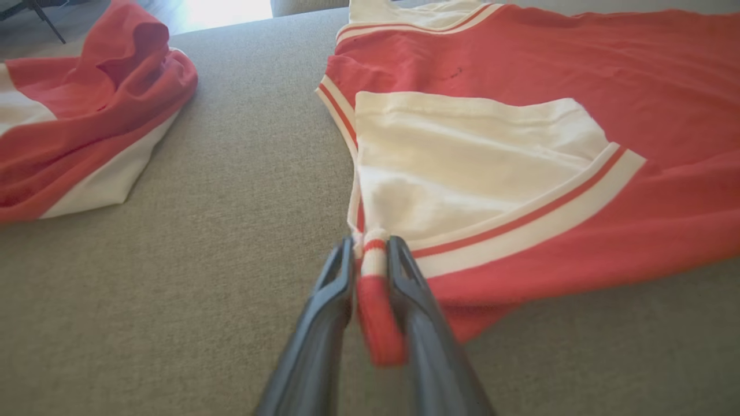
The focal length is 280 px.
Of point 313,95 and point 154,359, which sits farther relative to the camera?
point 313,95

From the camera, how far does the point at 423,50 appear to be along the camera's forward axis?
0.695 feet

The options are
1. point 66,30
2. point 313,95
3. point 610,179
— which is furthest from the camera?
point 66,30

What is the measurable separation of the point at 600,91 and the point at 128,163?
29.2 cm

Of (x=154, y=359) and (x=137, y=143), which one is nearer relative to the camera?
(x=154, y=359)

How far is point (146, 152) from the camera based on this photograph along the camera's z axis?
0.558 ft

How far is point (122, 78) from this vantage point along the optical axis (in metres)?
0.188

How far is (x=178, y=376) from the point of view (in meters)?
0.111

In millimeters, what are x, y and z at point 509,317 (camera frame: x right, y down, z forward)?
(62, 52, 123)

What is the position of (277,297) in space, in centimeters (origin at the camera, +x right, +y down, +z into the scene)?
(-4.0, 4.4, 12.6)

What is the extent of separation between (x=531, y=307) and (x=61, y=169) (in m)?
0.243

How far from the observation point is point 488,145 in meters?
0.151

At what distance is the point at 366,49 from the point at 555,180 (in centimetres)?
16.5

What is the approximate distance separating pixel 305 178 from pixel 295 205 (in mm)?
18

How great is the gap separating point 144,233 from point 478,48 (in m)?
0.250

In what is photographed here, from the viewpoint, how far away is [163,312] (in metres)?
0.123

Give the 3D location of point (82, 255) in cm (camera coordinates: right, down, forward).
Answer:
(-14.5, 2.9, 13.8)

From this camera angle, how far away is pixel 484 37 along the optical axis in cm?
22.2

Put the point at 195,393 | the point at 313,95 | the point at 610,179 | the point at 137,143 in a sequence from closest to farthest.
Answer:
the point at 195,393, the point at 610,179, the point at 137,143, the point at 313,95

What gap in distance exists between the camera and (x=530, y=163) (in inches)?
5.64

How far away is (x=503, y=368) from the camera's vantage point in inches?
4.52

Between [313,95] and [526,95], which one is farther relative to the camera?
[313,95]

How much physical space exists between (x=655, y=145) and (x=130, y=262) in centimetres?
28.1
